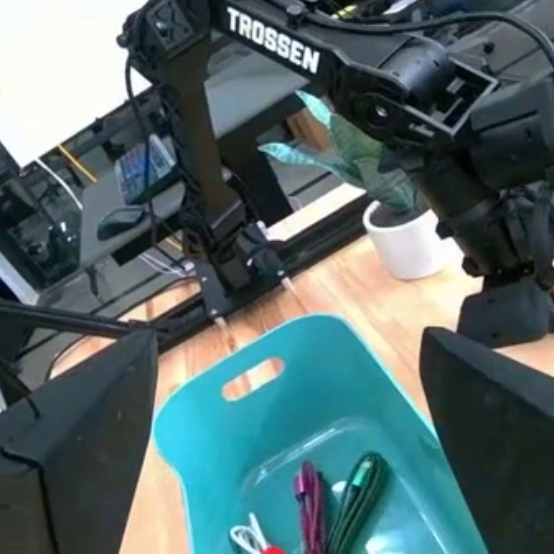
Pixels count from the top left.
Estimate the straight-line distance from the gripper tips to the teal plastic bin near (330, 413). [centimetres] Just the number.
40.7
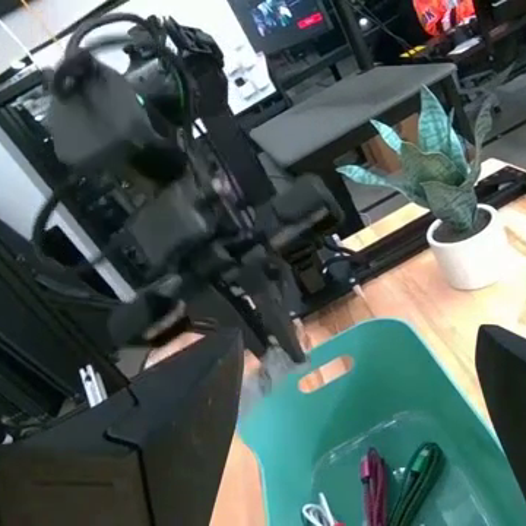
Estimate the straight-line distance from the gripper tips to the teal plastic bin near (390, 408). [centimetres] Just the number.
41.0
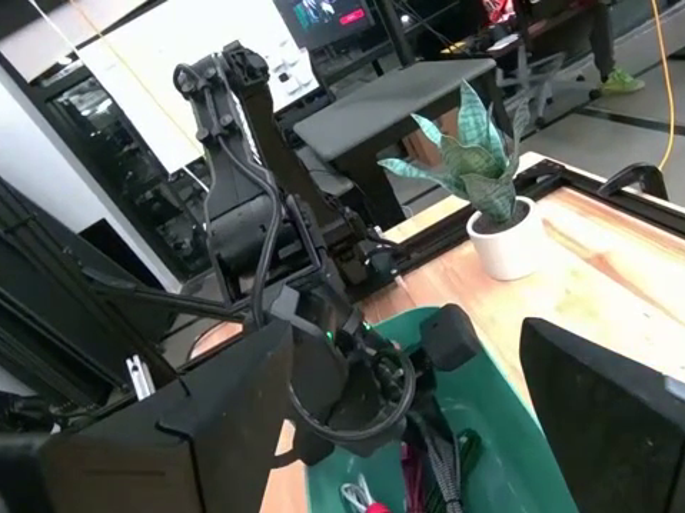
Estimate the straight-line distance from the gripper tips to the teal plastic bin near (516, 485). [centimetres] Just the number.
35.2
